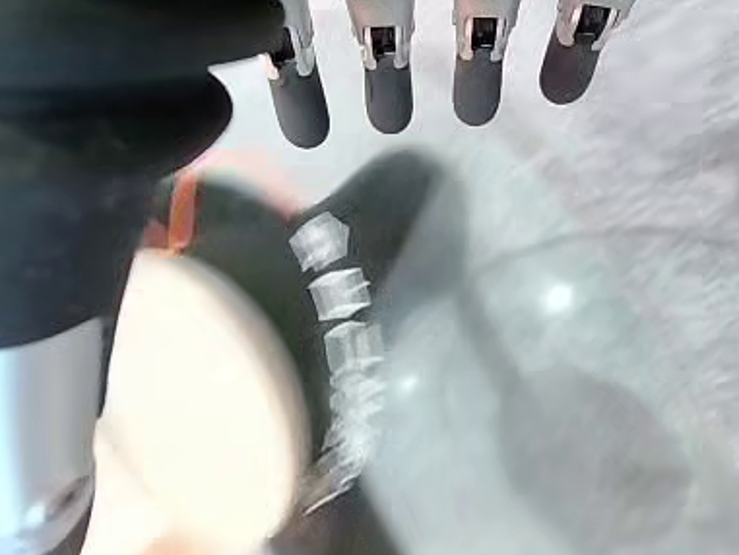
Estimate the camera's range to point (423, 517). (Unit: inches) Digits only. 33.9
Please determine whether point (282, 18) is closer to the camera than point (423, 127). yes
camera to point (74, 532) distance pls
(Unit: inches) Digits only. 3.2
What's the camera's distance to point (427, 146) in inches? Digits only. 28.1
